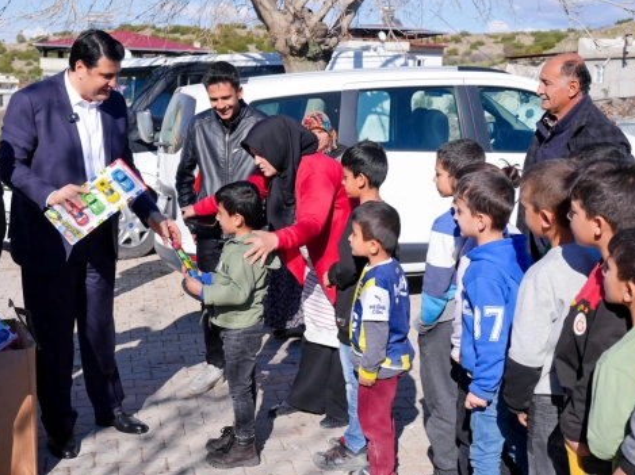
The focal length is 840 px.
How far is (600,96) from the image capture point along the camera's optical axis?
3600 cm

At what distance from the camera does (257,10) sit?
471 inches

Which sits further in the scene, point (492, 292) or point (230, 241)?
point (230, 241)

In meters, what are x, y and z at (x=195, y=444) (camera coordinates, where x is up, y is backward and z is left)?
(-1.20, -4.86, 0.71)

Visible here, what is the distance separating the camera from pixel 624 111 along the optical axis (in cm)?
2384

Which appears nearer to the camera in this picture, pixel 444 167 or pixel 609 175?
pixel 609 175

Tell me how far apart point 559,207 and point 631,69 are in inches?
1475

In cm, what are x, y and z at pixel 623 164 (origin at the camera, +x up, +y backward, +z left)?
(27, -315, -113)

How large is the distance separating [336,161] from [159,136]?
14.2 feet

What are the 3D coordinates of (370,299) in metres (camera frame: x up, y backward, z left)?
(-0.29, -3.87, -0.24)

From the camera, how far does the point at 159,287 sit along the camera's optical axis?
343 inches

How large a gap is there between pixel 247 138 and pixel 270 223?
61cm

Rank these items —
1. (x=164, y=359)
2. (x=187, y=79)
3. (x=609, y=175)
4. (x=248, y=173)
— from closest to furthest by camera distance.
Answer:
(x=609, y=175), (x=248, y=173), (x=164, y=359), (x=187, y=79)

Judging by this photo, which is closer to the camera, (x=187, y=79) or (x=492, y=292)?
(x=492, y=292)

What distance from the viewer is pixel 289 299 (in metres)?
5.87

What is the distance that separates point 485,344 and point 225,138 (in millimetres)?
2489

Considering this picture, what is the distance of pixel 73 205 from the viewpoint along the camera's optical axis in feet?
14.0

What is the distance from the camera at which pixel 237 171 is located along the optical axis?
5.31m

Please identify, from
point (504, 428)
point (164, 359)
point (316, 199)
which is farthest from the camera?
point (164, 359)

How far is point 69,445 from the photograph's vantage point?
4.63 metres

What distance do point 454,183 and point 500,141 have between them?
148 inches

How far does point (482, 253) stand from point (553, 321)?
43cm

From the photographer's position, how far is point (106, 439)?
4905 millimetres
